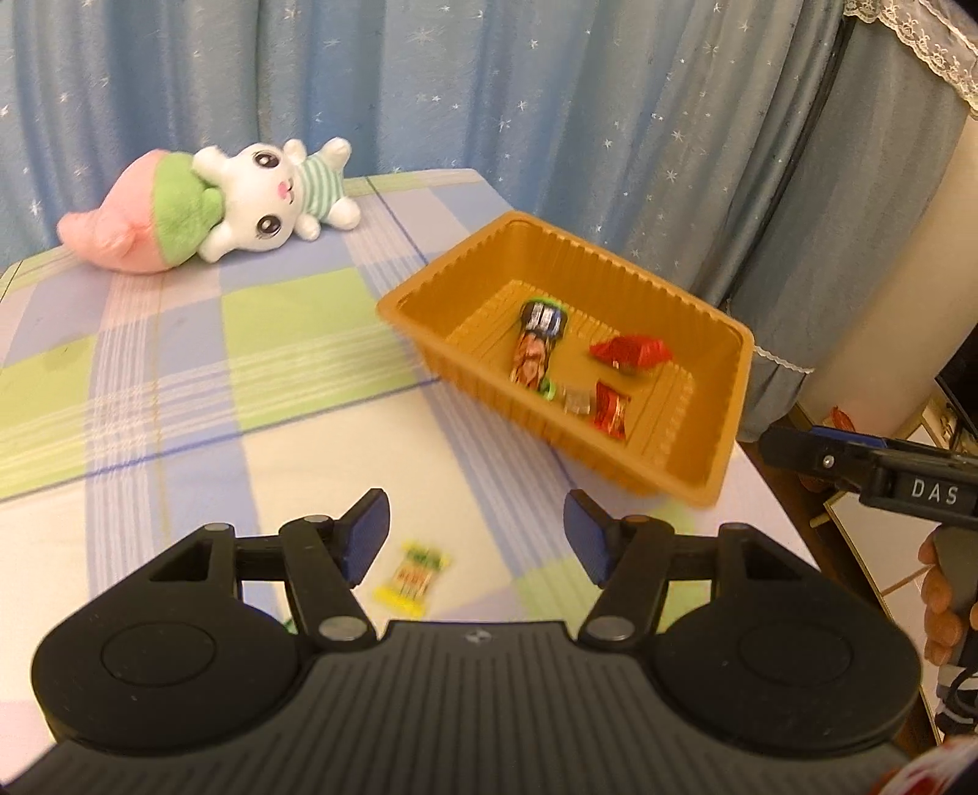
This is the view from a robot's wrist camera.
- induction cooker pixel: not found
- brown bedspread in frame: false
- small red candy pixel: x=612, y=416
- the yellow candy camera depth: 26cm
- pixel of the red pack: x=630, y=352
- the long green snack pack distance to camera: 37cm
